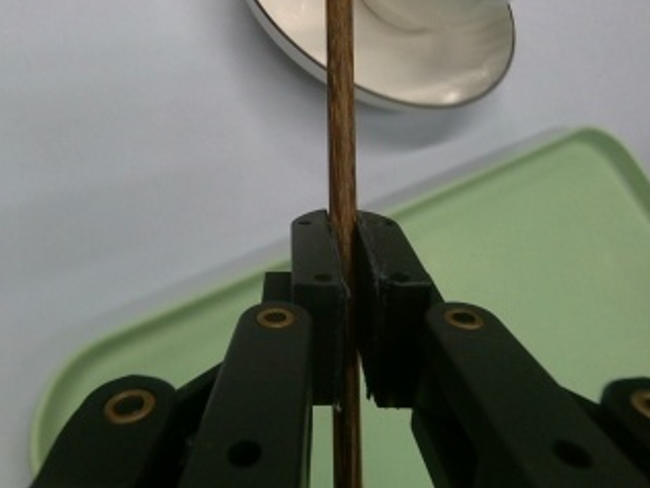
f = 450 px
Question: Tell me: pixel <470, 281> or pixel <204, 219>, which is nearer the camera?
Answer: Pixel <204, 219>.

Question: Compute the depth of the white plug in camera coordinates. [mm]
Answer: There isn't a white plug in this view.

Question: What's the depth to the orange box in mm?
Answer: The camera can't see the orange box from here.

Question: Locate the brown chopstick with one point.
Answer: <338, 120>

